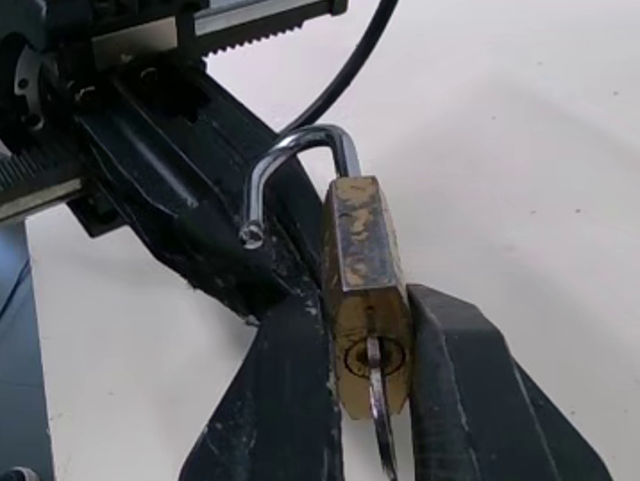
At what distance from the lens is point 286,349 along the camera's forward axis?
3.01 inches

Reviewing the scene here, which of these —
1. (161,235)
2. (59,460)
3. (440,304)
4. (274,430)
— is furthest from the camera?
(59,460)

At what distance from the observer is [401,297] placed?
90 millimetres

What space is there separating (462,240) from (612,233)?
0.153 feet

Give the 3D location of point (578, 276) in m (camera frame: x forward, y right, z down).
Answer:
(0.218, 0.079, 0.011)

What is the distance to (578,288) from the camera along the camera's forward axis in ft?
0.70

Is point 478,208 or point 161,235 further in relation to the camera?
point 478,208

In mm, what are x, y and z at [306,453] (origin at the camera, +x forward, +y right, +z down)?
(64, -1, 19)

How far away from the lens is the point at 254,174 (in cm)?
12.3

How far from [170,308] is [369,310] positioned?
0.19m

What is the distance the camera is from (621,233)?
0.22m

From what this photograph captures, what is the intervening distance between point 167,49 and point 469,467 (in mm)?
118

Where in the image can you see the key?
(383,446)

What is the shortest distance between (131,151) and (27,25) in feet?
0.11

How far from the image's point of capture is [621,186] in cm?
23.9

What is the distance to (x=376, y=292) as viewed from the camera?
0.09 m

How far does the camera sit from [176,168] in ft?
0.42

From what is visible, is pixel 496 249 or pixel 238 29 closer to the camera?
pixel 238 29

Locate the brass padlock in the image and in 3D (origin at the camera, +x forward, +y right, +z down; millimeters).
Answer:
(363,285), at (90, 6, 6)
